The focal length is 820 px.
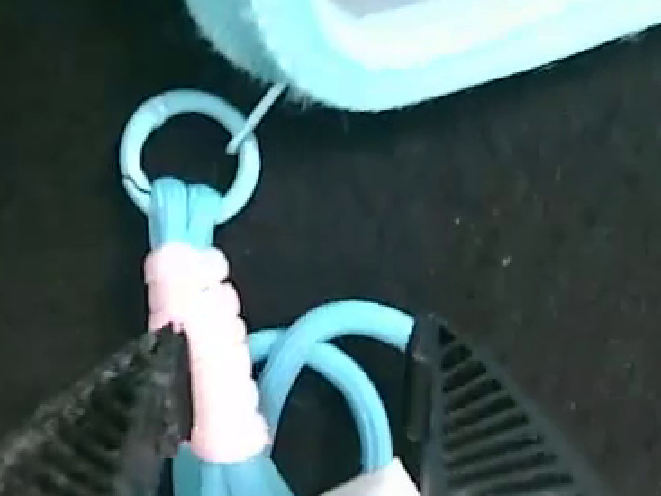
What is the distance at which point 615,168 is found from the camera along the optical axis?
172 mm

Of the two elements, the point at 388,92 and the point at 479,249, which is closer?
the point at 388,92

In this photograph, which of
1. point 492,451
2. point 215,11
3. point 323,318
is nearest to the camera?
point 492,451

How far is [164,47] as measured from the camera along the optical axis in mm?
138

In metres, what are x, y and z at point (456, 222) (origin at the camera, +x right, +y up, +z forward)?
(0.025, 0.005, 0.163)

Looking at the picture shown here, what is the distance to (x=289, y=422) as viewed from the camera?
160mm

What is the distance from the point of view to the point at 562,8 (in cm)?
13.9

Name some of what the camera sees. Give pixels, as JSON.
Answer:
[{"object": "blue pull cord", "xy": [208, 347]}, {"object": "small blue ring", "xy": [190, 156]}]

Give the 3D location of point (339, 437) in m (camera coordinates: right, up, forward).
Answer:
(0.002, -0.038, 0.165)

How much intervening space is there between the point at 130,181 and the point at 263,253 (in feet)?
0.09

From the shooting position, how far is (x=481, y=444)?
103 millimetres

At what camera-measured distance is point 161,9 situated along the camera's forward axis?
0.14 m

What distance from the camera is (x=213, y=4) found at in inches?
4.92

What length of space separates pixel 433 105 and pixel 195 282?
0.06m

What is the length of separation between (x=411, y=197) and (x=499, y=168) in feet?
0.06

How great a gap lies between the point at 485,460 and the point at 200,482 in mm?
58

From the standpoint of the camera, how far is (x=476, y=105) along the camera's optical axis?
0.522ft

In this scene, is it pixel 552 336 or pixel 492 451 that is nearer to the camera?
pixel 492 451
